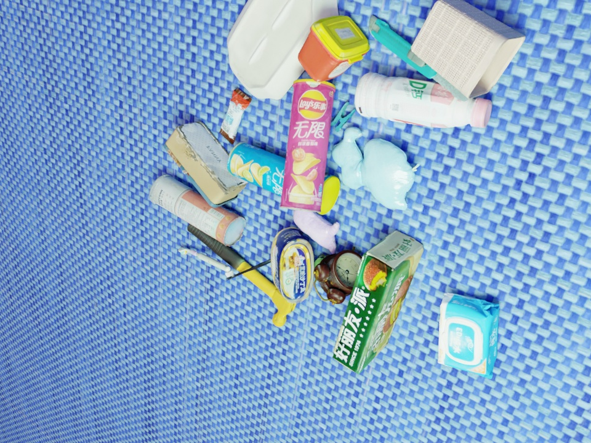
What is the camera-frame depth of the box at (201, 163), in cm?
111.8
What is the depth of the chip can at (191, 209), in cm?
119.6
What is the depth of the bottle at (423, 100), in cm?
83.9
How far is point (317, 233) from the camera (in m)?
1.03
